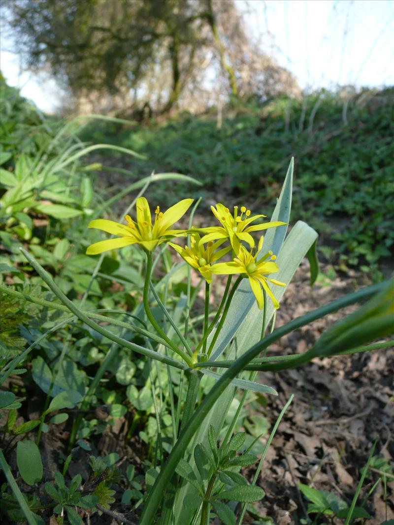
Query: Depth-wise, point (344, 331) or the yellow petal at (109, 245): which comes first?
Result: point (344, 331)
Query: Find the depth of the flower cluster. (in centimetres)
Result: 12.9 cm
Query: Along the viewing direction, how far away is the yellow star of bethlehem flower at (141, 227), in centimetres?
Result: 12.3 cm
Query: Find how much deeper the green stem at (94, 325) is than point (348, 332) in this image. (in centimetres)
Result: 2.3 cm
